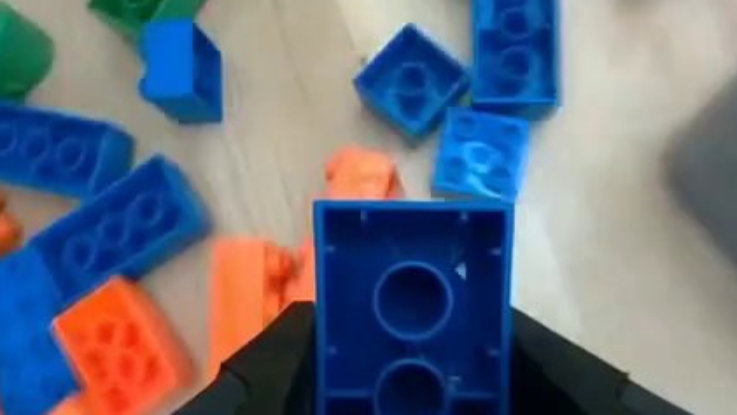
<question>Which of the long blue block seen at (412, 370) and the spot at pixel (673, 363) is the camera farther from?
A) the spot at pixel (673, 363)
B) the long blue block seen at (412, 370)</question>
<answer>A) the spot at pixel (673, 363)</answer>
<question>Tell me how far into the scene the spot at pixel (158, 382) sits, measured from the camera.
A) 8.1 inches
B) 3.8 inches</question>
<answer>A) 8.1 inches</answer>
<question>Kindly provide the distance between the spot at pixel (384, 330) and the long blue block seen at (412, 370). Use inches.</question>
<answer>0.3 inches</answer>
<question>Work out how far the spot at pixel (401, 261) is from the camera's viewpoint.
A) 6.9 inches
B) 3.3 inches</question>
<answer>B) 3.3 inches</answer>
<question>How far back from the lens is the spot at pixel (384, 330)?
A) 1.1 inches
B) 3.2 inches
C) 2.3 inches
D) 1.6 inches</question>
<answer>B) 3.2 inches</answer>
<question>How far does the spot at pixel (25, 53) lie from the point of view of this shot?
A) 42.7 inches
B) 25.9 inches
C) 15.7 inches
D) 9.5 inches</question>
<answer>D) 9.5 inches</answer>
